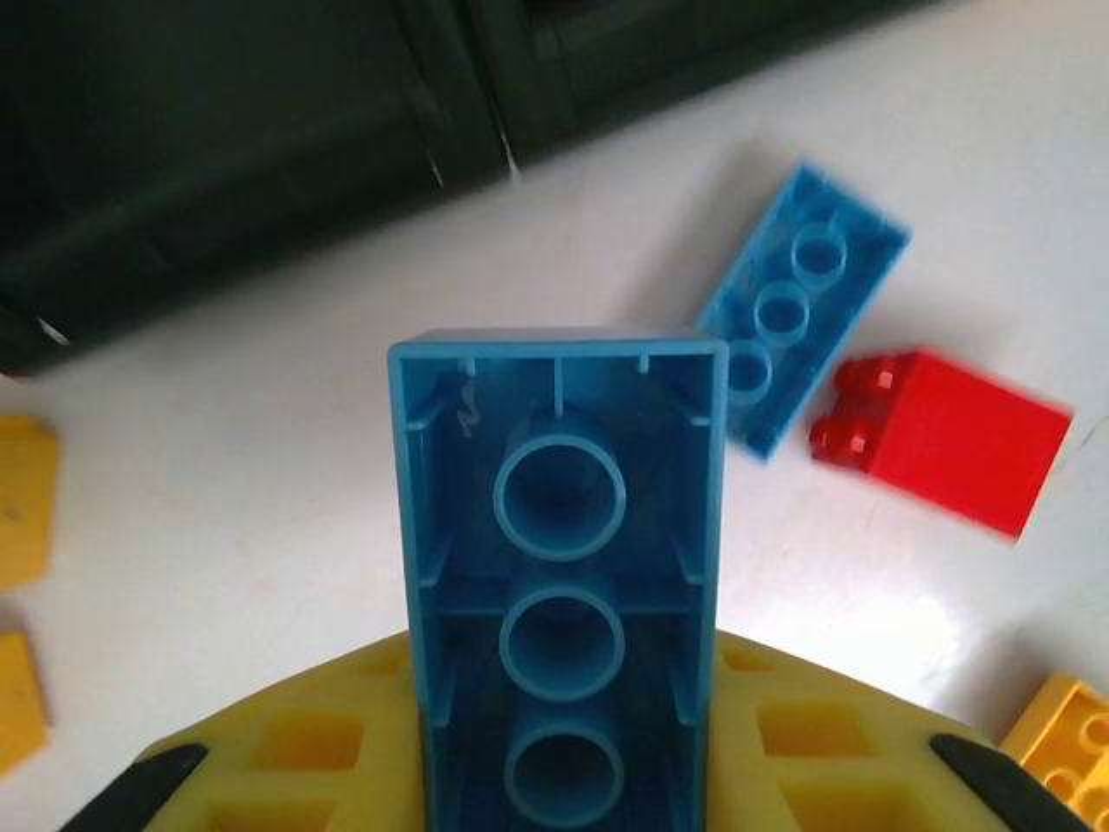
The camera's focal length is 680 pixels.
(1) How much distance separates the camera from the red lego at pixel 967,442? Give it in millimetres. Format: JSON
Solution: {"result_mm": 149}
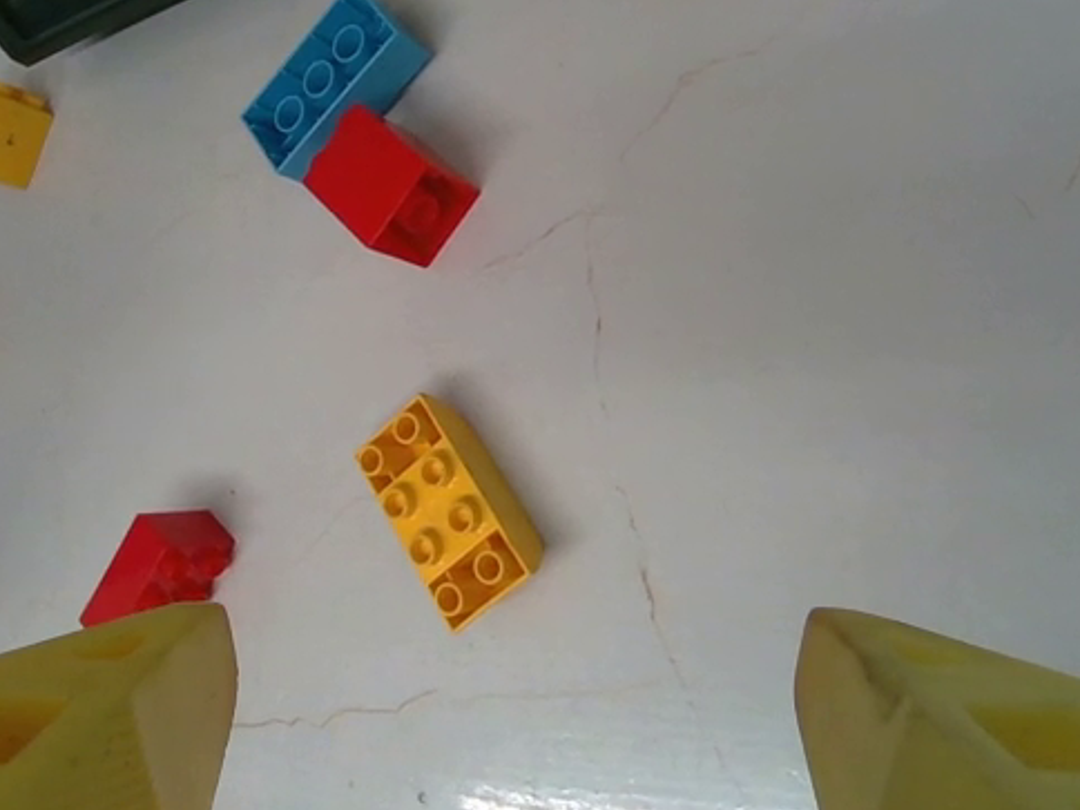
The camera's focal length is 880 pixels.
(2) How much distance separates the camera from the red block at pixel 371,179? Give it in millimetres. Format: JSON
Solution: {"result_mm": 268}
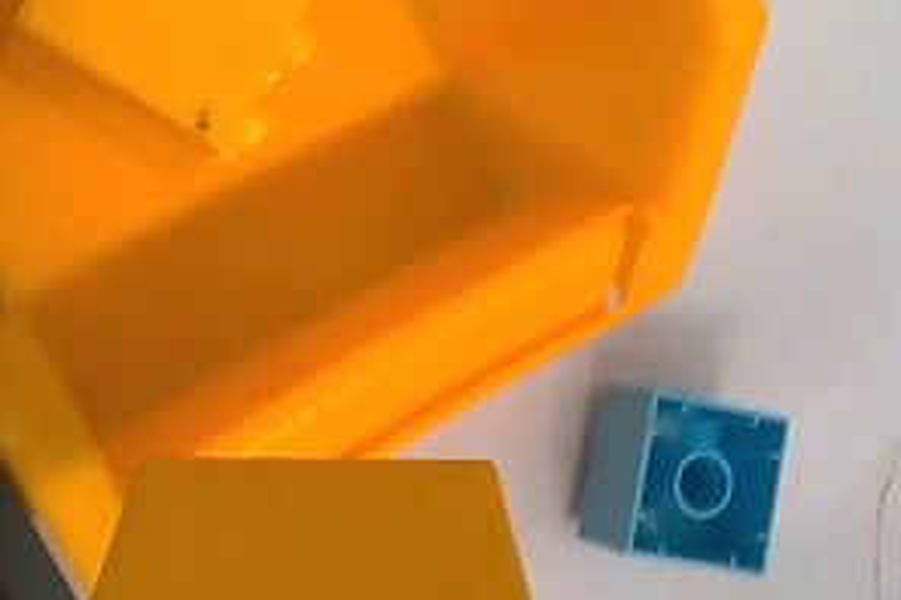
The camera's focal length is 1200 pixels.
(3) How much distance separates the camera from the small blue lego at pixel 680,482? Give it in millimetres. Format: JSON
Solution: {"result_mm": 233}
